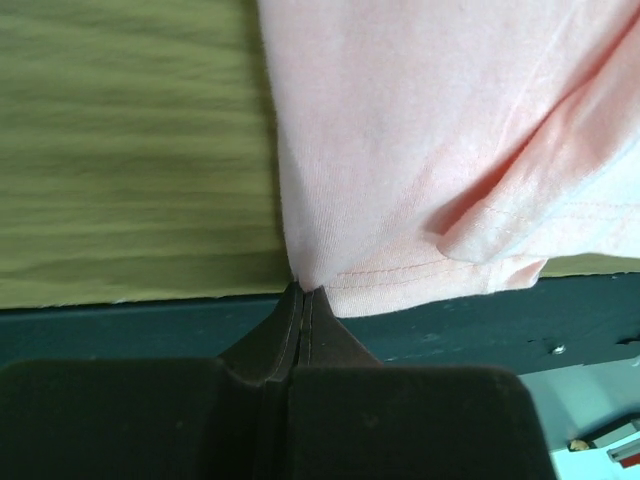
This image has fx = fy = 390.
Am I right that the point at (446, 257) is closer to the camera than the point at (255, 339), or not? True or false?
Answer: False
From the pink shirt located at (420, 140), how far is the point at (446, 257) in metres? No need to be exact. Just the number.
Answer: 0.06
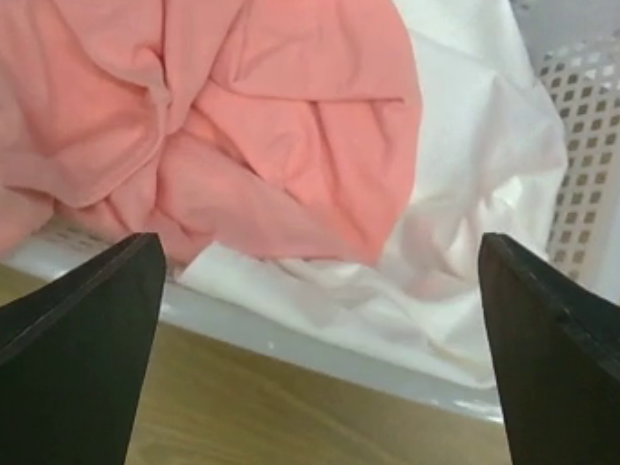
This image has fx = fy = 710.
Am I right that the point at (400, 389) is closer to the camera than the white t-shirt located at (462, 126), or not? True or false?
Answer: True
From the point at (319, 177), how far is the salmon-pink t-shirt located at (190, 62) in metres? No need to be exact. Just the number.
Answer: 0.09
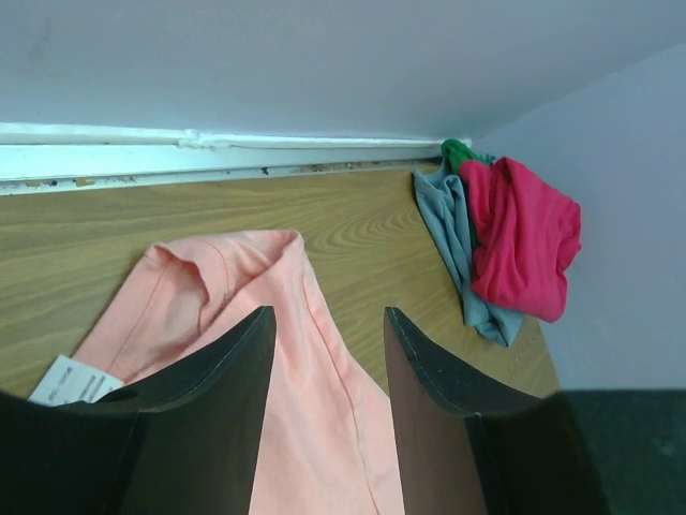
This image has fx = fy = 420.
Am I right that the point at (80, 288) is closer to the camera than the point at (276, 138), or not? True or false?
Answer: True
From the white label located at (73, 381), how far is the point at (337, 194) in metres? No need to be exact. Just the number.
Answer: 0.25
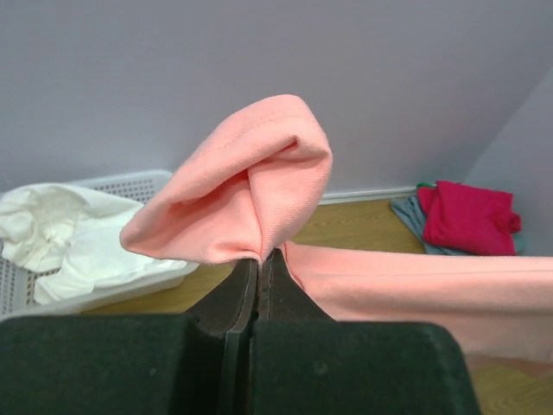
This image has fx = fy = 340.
Am I right that the white lattice basket located at (130, 280) is closer to the camera than the white t-shirt located at (60, 238), or not? True or false?
Answer: True
From the white t-shirt located at (60, 238), how far is the white lattice basket located at (130, 280) in metres? No need to be exact. Just the number.
Answer: 0.24
